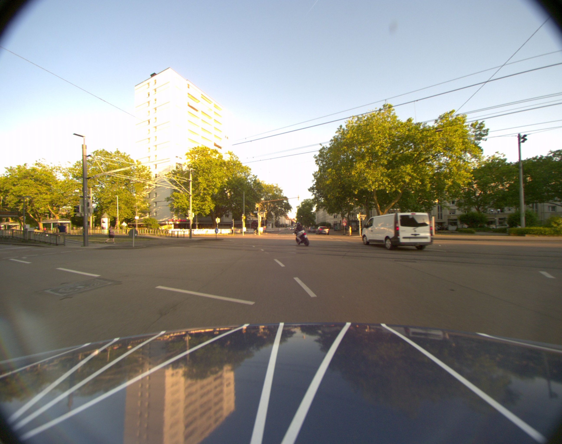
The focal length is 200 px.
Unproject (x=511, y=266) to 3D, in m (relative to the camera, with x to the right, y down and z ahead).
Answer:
(7.80, 1.45, 6.70)

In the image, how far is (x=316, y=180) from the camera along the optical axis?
30.9m

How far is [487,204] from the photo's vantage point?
50070 millimetres

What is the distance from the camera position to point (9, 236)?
73.5ft

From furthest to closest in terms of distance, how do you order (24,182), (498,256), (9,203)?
(9,203), (24,182), (498,256)

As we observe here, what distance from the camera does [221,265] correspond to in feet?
26.3

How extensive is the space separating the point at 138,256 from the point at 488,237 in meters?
32.1

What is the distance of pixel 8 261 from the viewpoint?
1032cm

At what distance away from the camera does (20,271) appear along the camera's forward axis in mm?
7959

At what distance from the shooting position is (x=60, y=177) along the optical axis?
2132 inches

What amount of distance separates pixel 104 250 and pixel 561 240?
37309mm

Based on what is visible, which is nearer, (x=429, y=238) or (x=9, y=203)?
(x=429, y=238)

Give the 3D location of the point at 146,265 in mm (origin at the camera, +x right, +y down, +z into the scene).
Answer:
(-5851, 1773, 8520)

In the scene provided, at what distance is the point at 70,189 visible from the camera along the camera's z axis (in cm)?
4641

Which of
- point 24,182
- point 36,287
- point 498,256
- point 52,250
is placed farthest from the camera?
point 24,182

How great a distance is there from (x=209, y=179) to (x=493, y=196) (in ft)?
194

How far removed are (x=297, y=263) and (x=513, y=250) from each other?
12.7 m

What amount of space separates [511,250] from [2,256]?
29.3 meters

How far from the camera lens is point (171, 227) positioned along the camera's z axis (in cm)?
4911

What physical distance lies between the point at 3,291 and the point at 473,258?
53.4 feet

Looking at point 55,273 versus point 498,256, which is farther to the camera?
point 498,256

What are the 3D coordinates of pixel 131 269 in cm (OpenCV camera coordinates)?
(-594, 179, 781)

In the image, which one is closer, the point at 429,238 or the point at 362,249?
the point at 429,238
